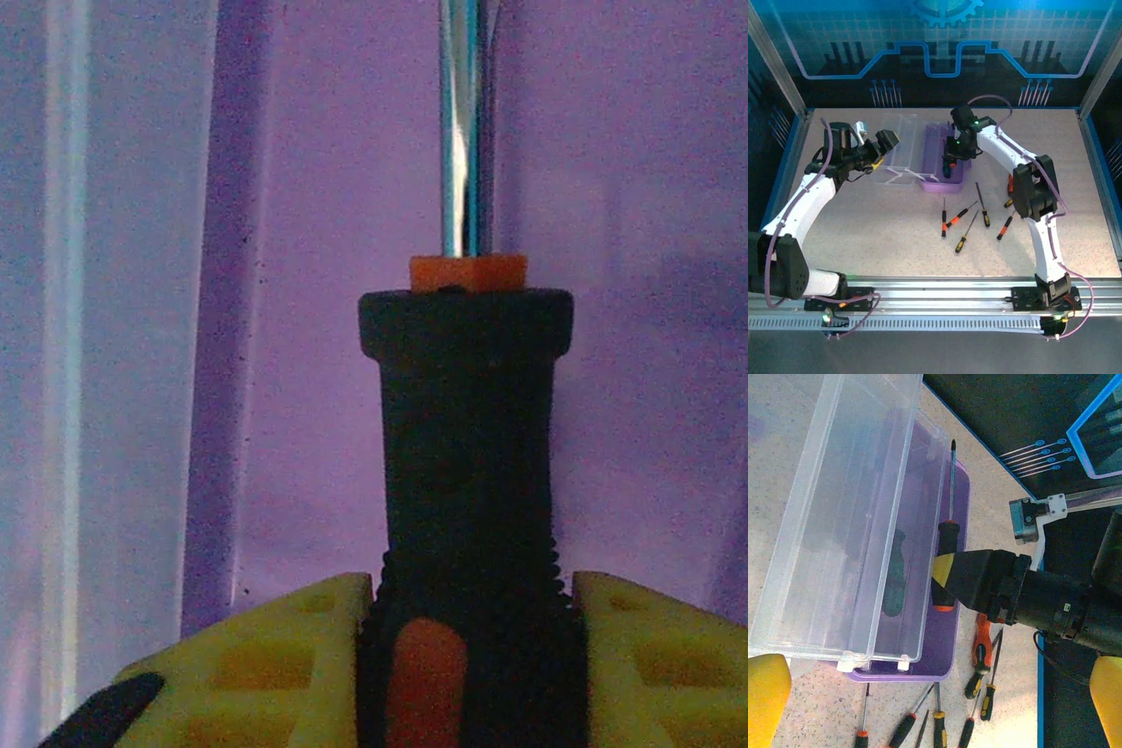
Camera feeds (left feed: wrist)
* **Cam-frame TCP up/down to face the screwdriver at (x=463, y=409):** Up.
